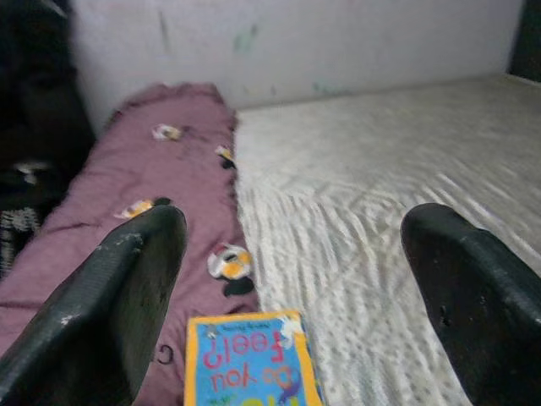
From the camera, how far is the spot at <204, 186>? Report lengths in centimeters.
85.6

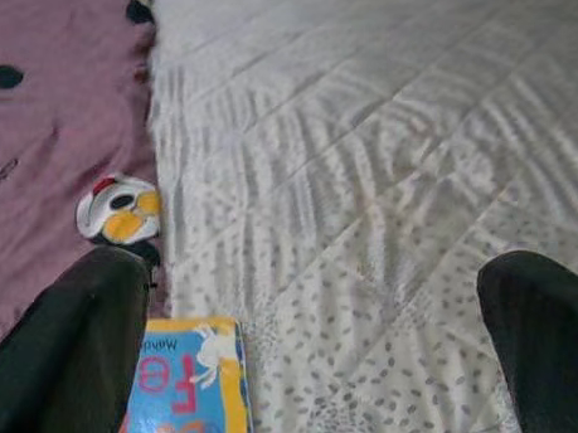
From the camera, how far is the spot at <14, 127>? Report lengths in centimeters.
56.6

